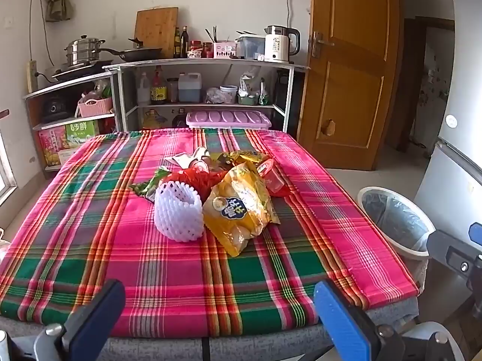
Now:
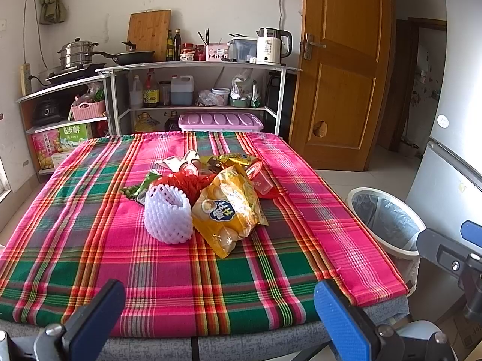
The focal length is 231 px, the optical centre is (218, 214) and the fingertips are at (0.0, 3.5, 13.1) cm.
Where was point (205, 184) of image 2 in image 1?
[216, 181]
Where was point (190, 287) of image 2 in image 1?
[201, 286]
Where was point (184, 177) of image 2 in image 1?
[195, 173]
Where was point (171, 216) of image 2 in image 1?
[182, 213]
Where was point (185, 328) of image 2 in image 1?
[196, 329]
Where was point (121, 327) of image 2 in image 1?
[130, 327]
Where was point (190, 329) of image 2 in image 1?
[201, 329]
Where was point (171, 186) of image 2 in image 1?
[182, 183]
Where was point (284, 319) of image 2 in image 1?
[297, 320]
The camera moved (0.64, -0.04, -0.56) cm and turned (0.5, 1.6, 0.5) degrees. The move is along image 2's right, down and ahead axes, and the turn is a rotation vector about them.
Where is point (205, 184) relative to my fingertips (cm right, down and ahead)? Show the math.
Match in image 1: (216, 181)
Lens distortion: small
Without the rotation = (216, 181) rotated by (-0.5, -1.6, -0.5) degrees = (209, 183)
Parallax in x = 209 - 205 = 4 px, too small to triangulate
Estimated depth ≈ 33.6 cm
Right of the camera = (x - centre x) × depth / focal length = (205 - 218) × 33.6 / 231 = -1.9 cm
Down from the camera = (y - centre y) × depth / focal length = (184 - 214) × 33.6 / 231 = -4.4 cm
From the fingertips = (right, down, depth) - fingertips = (-1.9, -4.4, 33.6) - (0.0, 3.5, 13.1) = (-1.9, -7.9, 20.5) cm
Between the fingers? no
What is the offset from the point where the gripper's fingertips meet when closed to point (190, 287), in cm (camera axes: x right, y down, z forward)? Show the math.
Match in image 1: (201, 286)
Lens distortion: small
Without the rotation = (201, 286) rotated by (-0.5, -1.6, -0.5) degrees = (195, 289)
Parallax in x = 195 - 190 = 5 px, too small to triangulate
Estimated depth ≈ 23.6 cm
Right of the camera ≈ -3.0 cm
Down from the camera ≈ 7.8 cm
From the fingertips = (right, down, depth) - fingertips = (-3.0, 7.8, 23.6) - (0.0, 3.5, 13.1) = (-3.0, 4.3, 10.5) cm
Between the fingers? no
